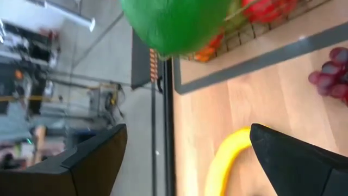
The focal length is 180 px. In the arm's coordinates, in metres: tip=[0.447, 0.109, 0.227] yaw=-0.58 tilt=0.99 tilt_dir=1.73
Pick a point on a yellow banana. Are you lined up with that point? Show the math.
Yellow banana: at (228, 163)
Where the gripper would land, going straight down: (293, 145)
Gap right in the image ~ -0.094 m
Gap up in the image ~ -0.027 m
Image right, in the arm's axes = (cos(yaw), sin(yaw)) = (cos(-0.58), sin(-0.58)) = (0.836, -0.548)
Image up, in the arm's axes = (-sin(yaw), cos(yaw)) = (0.548, 0.836)
Move = gap right * image right + gap up * image up = -0.094 * (0.836, -0.548) + (-0.027) * (0.548, 0.836) = (-0.093, 0.029) m
Target = tip + move = (0.447, 0.109) + (-0.093, 0.029) = (0.354, 0.138) m
Length of the move = sqrt((-0.093)**2 + 0.029**2) = 0.097 m
Lined up (within 0.02 m)? 0.097 >= 0.02, so no
